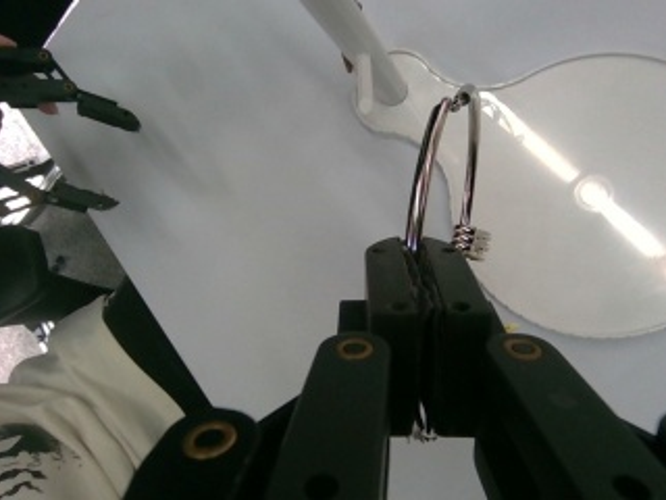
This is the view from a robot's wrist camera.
What's the camera depth reading for the point at 144,344 in cm? Answer in a sentence.

It's about 48 cm away.

Quick one: the post located at 352,40 nearer the lens than the point at 502,242?

yes

What is the depth value of the point at 381,186 in cm? Tell me briefly.

About 32 cm.

Tell me which of the point at 150,480 and the point at 431,101 is more distant from the lens. Answer in a sentence.

The farther one is the point at 431,101.

delta depth the point at 136,23 vs the point at 356,198 in cm? Tell me briefly.

Just about 9 cm.

